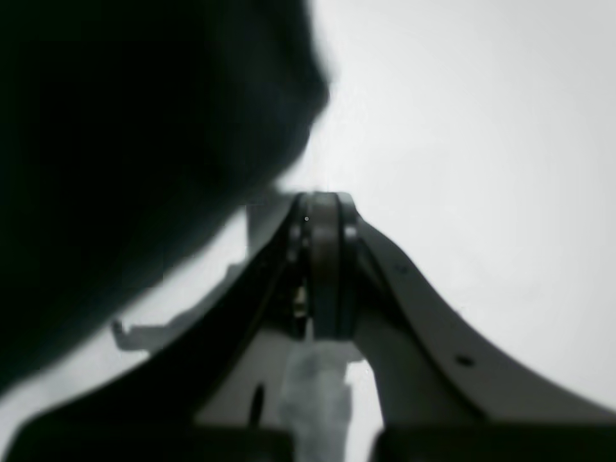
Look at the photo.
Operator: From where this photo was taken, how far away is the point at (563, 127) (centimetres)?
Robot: 18.2 cm
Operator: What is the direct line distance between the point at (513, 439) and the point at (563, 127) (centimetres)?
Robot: 20.4 cm
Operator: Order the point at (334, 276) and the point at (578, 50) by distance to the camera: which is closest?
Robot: the point at (334, 276)
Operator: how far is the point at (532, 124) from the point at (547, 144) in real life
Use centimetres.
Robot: 1.5 cm
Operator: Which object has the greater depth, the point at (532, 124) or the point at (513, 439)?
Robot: the point at (532, 124)
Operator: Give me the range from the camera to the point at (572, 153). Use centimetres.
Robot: 18.4 cm
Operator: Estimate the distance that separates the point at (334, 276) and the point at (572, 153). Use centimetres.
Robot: 17.2 cm
